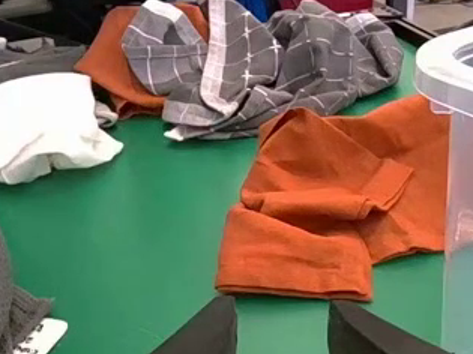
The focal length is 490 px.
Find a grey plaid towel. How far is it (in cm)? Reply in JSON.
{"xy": [311, 60], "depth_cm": 48.3}
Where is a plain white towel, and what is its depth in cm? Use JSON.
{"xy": [33, 135], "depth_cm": 43.6}
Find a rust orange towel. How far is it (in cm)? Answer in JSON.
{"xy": [341, 210], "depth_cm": 33.0}
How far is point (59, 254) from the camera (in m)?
0.359
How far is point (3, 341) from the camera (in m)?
0.271
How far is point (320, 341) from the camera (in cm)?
26.6
